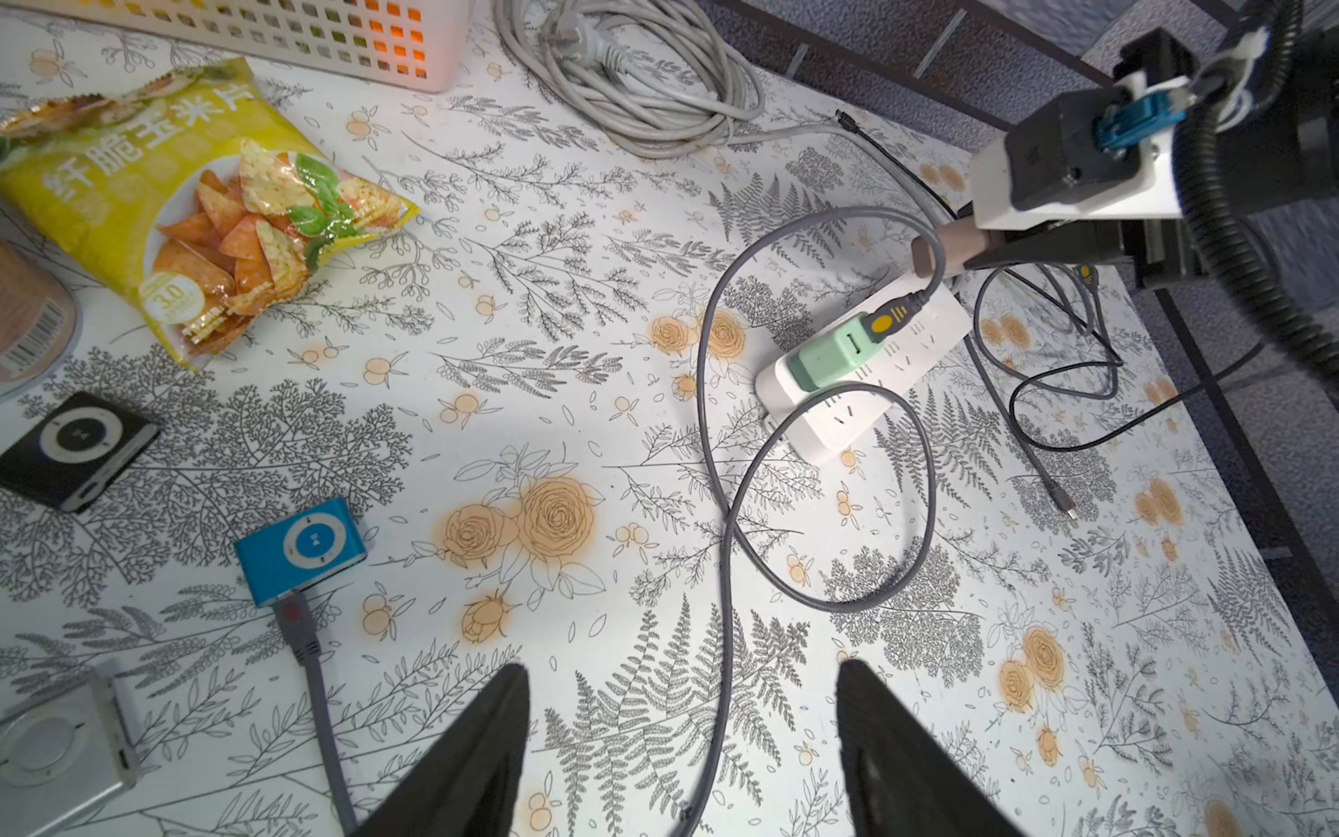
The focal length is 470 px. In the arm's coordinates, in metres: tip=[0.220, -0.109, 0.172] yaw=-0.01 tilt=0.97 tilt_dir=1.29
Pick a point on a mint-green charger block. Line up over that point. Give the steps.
Mint-green charger block: pixel (828, 354)
Where the gripper would land: (555, 670)
Offset right in the image ≈ 0.135 m
Offset up in the image ≈ 0.160 m
Image right, in the arm's axes = (cos(yaw), sin(yaw)) = (cos(-0.01), sin(-0.01)) = (1.000, -0.010)
Image up, in the arm's axes = (-sin(yaw), cos(yaw)) = (0.010, 1.000)
Move = offset right × image right + offset up × image up = 0.135 × (1.000, -0.010) + 0.160 × (0.010, 1.000) = (0.137, 0.159) m
New position = tip + move = (0.220, -0.109) + (0.137, 0.159) = (0.357, 0.050) m
Length of the move = √(0.137² + 0.159²) = 0.210 m
Lined up before moving (within 0.02 m)? 0.210 ≥ 0.02, so no
